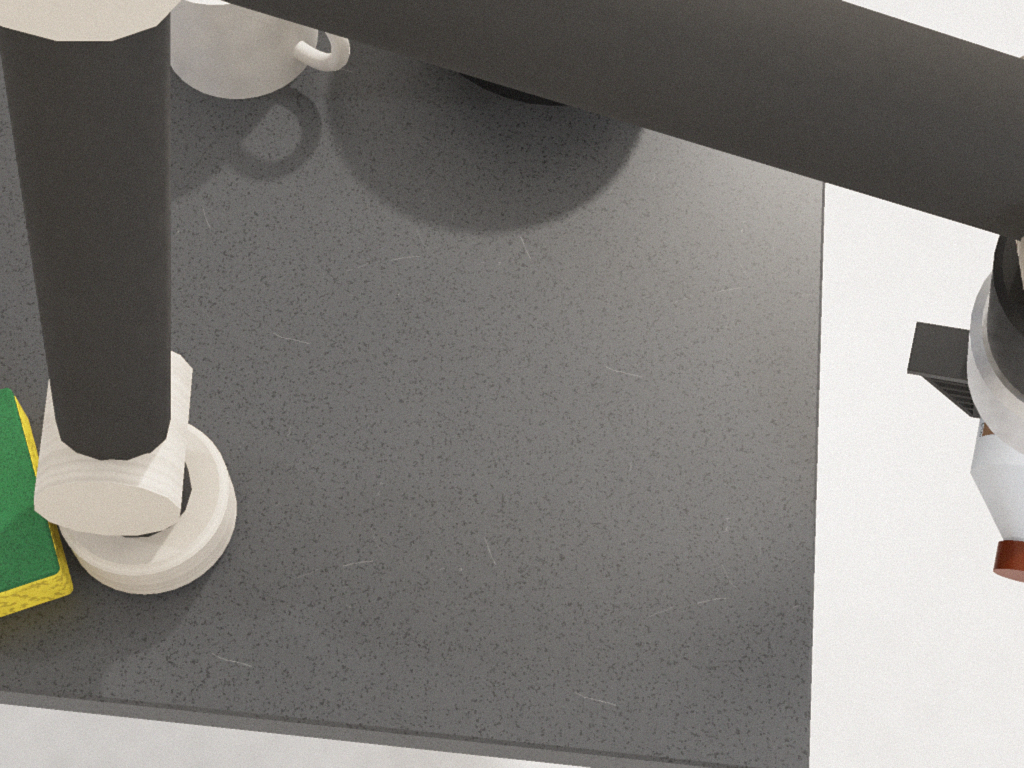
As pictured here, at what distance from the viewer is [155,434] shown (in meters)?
0.72

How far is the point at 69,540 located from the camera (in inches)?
31.58

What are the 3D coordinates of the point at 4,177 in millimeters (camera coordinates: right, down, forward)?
(-282, -115, 930)

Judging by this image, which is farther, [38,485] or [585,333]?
[585,333]

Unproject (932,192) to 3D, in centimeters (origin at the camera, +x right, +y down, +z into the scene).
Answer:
(11.6, -5.3, 46.2)

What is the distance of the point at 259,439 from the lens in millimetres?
862

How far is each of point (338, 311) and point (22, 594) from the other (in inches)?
8.65

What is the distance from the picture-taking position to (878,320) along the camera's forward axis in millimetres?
1821

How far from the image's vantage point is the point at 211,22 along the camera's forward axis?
0.89 metres

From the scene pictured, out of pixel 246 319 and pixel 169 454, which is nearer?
pixel 169 454

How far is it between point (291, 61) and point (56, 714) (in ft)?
2.94

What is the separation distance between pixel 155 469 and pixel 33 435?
163 millimetres

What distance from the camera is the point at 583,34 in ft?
1.42

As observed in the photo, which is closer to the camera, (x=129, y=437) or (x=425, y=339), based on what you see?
(x=129, y=437)

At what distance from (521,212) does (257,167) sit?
15.0 cm

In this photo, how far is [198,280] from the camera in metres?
0.90

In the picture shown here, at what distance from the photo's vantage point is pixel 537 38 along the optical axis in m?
0.43
